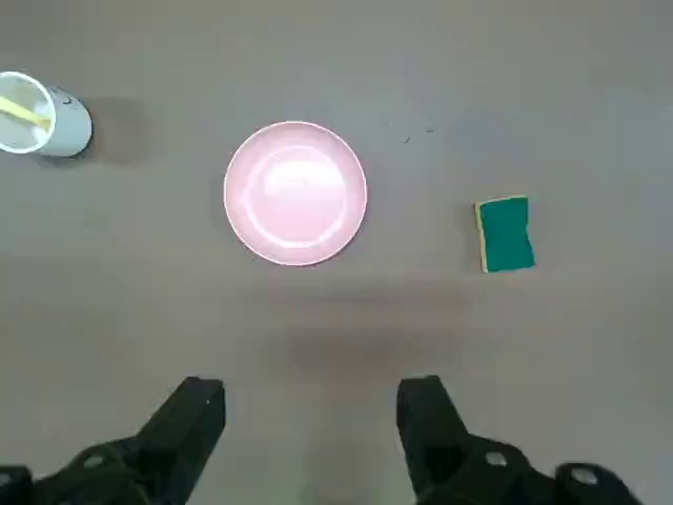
As the crow flies, the small rectangular sponge near (x=505, y=235) to the matte brown table near (x=589, y=95) is 0.229 metres.
The small rectangular sponge near (x=505, y=235) is approximately 0.069 metres in width.
Along the camera's viewing axis, the matte brown table near (x=589, y=95) is 0.565 metres out.
